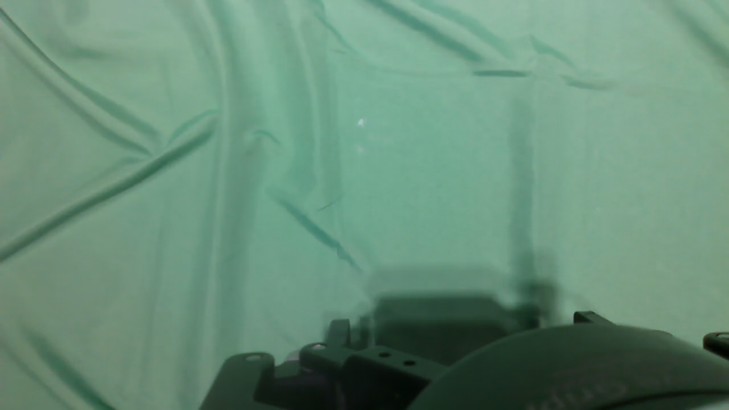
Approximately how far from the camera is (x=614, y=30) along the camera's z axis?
0.416 m

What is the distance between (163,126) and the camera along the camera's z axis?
42.2 cm

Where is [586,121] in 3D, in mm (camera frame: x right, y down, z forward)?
(173, -69, 418)

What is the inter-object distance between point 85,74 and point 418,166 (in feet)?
0.924

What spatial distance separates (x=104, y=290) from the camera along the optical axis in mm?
425

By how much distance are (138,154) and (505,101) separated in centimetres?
30.2

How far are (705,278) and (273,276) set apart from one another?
1.149ft

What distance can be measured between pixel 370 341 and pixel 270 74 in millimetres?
233

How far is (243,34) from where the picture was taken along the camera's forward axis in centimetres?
42.1

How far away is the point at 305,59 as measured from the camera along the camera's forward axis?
42.0 centimetres

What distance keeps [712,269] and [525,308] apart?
0.153 m

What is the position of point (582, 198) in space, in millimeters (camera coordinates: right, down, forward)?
(171, -7, 419)

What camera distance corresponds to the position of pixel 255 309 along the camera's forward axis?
0.424 meters

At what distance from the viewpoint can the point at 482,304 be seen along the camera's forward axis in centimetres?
42.1

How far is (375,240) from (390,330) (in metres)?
0.075

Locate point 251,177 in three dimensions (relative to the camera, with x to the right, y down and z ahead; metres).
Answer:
(-0.099, -0.025, 0.422)

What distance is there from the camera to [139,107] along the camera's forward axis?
1.385 feet

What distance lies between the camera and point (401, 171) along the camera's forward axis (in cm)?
42.1
